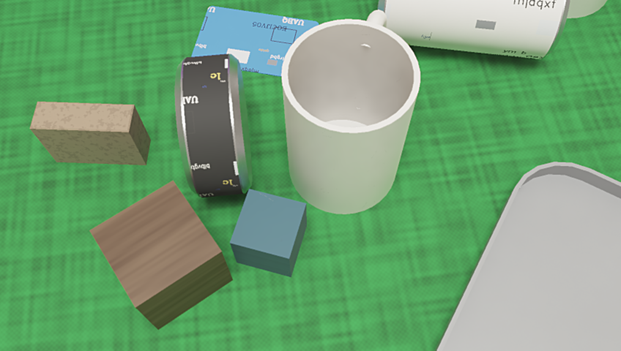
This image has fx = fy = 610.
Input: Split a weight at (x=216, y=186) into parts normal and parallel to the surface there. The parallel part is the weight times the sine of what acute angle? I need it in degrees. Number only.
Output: 86
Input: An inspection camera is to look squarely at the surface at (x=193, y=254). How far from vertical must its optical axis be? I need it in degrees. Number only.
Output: 0
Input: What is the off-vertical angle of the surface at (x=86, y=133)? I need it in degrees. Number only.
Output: 2
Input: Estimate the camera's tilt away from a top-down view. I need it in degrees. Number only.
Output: 27
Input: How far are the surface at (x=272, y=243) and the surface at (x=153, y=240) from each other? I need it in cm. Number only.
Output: 7
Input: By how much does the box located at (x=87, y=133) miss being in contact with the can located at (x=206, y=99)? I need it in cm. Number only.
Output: 3
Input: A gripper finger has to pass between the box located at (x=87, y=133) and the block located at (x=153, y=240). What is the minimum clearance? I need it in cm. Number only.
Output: 5
